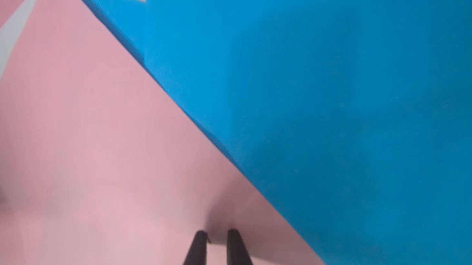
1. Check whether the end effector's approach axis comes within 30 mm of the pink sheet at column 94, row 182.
No
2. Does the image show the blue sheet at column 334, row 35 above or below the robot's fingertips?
Above
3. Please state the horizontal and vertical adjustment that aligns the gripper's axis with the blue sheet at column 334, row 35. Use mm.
43 mm right / 76 mm up
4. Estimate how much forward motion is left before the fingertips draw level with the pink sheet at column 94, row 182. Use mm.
About 32 mm
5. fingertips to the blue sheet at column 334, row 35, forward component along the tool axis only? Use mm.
About 23 mm
